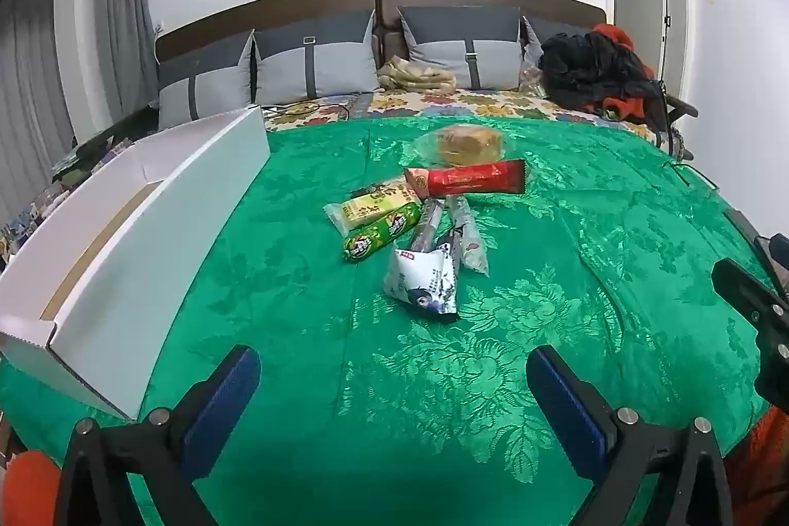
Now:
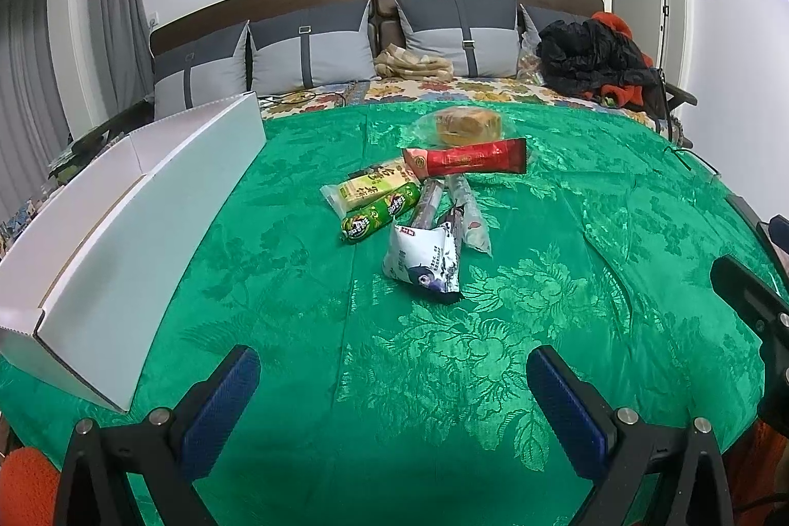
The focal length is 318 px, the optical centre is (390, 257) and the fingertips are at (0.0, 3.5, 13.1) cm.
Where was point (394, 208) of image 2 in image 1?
[395, 228]
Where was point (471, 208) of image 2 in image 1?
[469, 229]
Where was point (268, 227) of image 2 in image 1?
[272, 244]
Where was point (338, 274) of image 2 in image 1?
[340, 293]
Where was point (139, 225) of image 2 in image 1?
[147, 241]
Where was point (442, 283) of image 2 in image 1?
[440, 304]
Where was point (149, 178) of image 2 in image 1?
[157, 195]
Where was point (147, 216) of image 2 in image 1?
[155, 232]
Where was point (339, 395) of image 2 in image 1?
[340, 410]
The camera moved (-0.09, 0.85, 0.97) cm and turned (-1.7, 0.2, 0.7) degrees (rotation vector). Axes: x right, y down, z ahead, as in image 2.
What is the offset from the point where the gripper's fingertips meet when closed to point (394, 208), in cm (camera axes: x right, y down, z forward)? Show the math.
Same point in image 1: (395, 228)
Lens distortion: small
Corrected for the turn = (395, 228) rotated by (1.7, -0.2, -0.7) degrees = (393, 218)
Shift in y = 218 - 208 = 10 px
Pixels from centre = 218 - 257 = -39 px
Depth = (focal length · move down - pixels from centre · move ahead) / shift = (318 · 0.85 - (-39) · 0.97) / 10 = (270.3 - (-37.83)) / 10 = 308.13 / 10 = 30.8 cm
Right of the camera = (x - centre x) · depth / focal length = (394 - 390) · 30.8 / 318 = 0.4 cm
Down from the camera = (y - centre y) · depth / focal length = (208 - 257) · 30.8 / 318 = -4.7 cm
From the fingertips = (right, down, depth) - fingertips = (0.4, -4.7, 30.8) - (0.0, 3.5, 13.1) = (0.4, -8.2, 17.7) cm
Is that point where the fingertips would close? no
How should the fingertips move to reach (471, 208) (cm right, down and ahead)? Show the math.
Same point in image 1: (469, 229)
Lens distortion: small
Corrected for the turn = (469, 229) rotated by (1.7, -0.2, -0.7) degrees = (468, 219)
Shift in y = 219 - 208 = 11 px
Pixels from centre = 219 - 257 = -38 px
Depth = (focal length · move down - pixels from centre · move ahead) / shift = (318 · 0.85 - (-38) · 0.97) / 11 = (270.3 - (-36.86)) / 11 = 307.16 / 11 = 27.9 cm
Right of the camera ≈ 7.3 cm
Down from the camera ≈ -4.4 cm
From the fingertips = (right, down, depth) - fingertips = (7.3, -4.4, 27.9) - (0.0, 3.5, 13.1) = (7.3, -7.9, 14.8) cm
Is that point where the fingertips would close? no
